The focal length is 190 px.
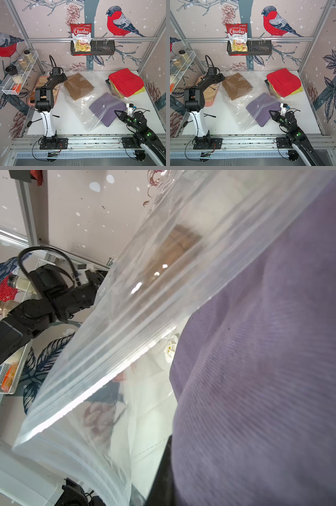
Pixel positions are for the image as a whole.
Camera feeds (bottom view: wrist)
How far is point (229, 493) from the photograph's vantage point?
0.187 ft

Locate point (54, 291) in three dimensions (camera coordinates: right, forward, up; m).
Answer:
(-0.293, 0.524, 0.115)

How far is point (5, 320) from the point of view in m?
0.438

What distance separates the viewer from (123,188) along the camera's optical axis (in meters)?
0.599

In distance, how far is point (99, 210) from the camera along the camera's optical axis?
0.679 metres

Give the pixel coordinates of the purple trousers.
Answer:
[323, 373]

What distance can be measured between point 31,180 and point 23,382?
583mm

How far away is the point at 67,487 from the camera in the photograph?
16.59 inches

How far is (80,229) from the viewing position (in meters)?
0.757

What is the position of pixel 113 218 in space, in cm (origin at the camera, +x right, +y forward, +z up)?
(-19.3, 69.8, 40.3)

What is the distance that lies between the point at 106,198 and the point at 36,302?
0.401m

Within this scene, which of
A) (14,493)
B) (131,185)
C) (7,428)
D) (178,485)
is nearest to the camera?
(178,485)

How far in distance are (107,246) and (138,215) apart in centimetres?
20.6

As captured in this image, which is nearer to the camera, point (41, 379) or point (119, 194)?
point (119, 194)

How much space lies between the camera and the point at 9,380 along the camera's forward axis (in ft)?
2.008

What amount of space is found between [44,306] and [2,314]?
0.999 feet

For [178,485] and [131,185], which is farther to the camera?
[131,185]

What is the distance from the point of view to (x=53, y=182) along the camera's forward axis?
0.618 metres
